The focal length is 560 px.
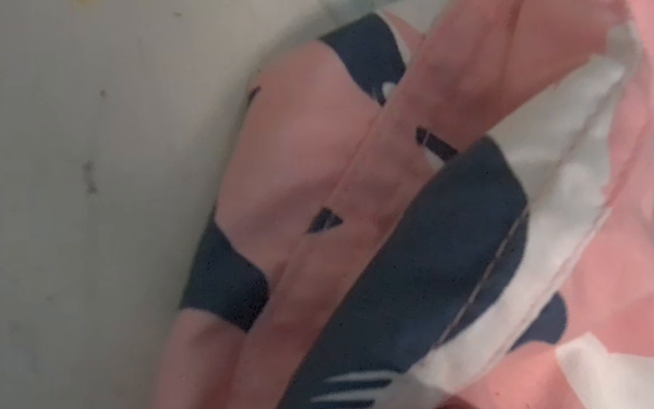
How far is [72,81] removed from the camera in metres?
0.099

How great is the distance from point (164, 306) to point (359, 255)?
0.032m

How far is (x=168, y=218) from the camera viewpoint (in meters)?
0.100

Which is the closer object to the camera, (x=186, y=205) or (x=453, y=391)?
(x=453, y=391)

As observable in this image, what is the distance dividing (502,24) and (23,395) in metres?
0.104

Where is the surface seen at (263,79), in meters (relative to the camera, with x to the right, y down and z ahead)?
(-0.010, -0.019, 0.109)

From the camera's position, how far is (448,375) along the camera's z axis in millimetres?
72

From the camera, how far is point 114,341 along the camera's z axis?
0.093 meters

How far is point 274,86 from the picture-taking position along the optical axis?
108 millimetres

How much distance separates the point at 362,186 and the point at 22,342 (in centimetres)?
5.6

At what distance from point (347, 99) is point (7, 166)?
53 millimetres

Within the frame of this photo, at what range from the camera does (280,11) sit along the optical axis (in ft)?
0.381

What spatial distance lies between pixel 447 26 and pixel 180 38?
0.050m

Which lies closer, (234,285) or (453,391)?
(453,391)

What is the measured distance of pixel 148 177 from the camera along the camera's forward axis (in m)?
0.100

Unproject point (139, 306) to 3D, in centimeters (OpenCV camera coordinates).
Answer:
(-2.9, 1.6, 9.6)

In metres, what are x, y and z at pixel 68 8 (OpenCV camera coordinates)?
(-0.037, -0.025, 0.101)

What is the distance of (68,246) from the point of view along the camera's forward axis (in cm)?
9.4

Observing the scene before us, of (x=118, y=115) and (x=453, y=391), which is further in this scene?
(x=118, y=115)

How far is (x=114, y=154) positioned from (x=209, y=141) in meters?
0.015

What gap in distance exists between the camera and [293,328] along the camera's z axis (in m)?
0.095
